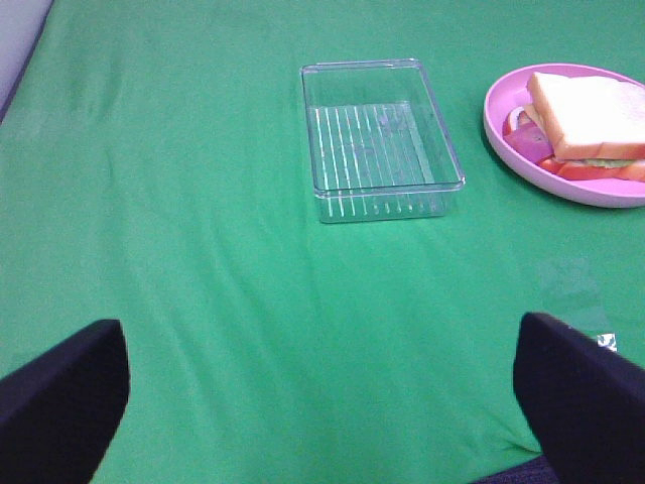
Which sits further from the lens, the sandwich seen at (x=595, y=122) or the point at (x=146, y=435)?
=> the sandwich seen at (x=595, y=122)
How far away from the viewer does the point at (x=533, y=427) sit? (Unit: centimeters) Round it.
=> 11 centimeters
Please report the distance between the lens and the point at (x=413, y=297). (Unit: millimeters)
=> 415 millimeters
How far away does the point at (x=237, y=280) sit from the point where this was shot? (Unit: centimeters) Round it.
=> 42 centimeters
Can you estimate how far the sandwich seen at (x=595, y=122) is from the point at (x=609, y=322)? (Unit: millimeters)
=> 195 millimeters
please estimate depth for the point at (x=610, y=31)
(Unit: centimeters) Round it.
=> 68 centimeters
